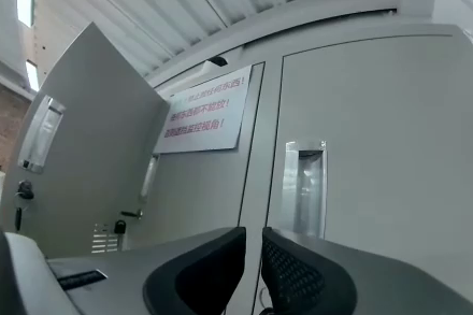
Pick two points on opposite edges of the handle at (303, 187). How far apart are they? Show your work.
Actual size ≈ 4.0 cm
Edge pixels: (283, 187), (326, 189)
Size in pixels = √((326 - 283)² + (189 - 187)²) = 43 px
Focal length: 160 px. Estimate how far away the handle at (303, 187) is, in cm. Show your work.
Distance = focal length · actual size / size in pixels = 160 · 4.0 / 43 = 14.9 cm
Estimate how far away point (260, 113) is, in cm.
20.6
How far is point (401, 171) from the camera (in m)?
0.11
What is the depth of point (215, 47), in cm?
115.7
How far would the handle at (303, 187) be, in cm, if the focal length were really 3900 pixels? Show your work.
Distance = focal length · actual size / size in pixels = 3900 · 4.0 / 43 = 362.8 cm
